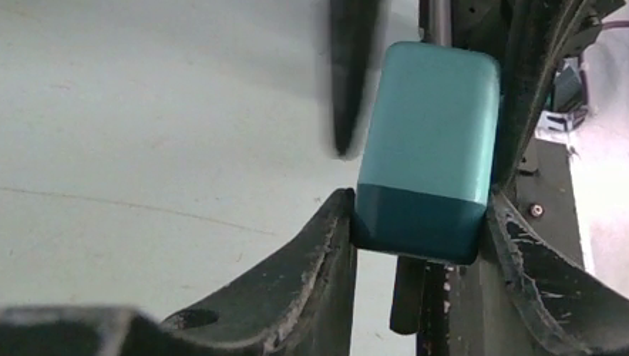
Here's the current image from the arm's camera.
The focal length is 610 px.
The distance separating the surface at (x=125, y=249) and the surface at (x=380, y=333) is roughly 307 mm.
Seen from the camera, the surface at (x=312, y=281) lies at a depth of 92 mm.
The direct distance between the surface at (x=493, y=229) and the surface at (x=430, y=108) works out to 30 mm.
The depth of the surface at (x=380, y=333) is 71 mm.
From the lens, the surface at (x=430, y=108) is about 123 mm away.
The z-distance from the camera to the surface at (x=343, y=39) is 131 mm.
